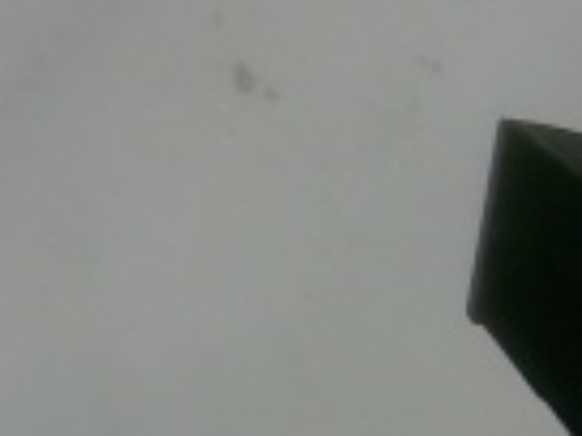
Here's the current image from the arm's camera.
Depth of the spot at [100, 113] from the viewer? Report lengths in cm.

28.3cm

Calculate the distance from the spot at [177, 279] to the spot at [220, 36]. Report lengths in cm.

7.8cm

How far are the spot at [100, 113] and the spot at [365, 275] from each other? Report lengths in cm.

9.9cm

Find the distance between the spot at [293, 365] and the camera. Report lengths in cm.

31.1cm

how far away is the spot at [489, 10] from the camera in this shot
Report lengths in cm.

31.0cm

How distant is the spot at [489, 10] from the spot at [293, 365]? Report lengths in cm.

12.8cm

